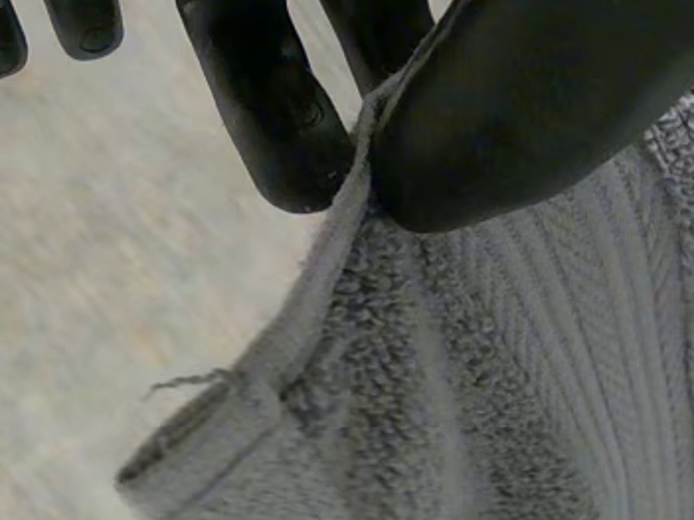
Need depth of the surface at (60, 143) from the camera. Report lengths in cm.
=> 67.2 centimetres
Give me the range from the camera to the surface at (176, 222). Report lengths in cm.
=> 70.4 centimetres
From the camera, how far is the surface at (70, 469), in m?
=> 0.692 metres
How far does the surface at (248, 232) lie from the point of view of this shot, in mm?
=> 722 millimetres
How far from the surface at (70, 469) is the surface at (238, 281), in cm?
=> 22.9 centimetres
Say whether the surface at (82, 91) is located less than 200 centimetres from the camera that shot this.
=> yes
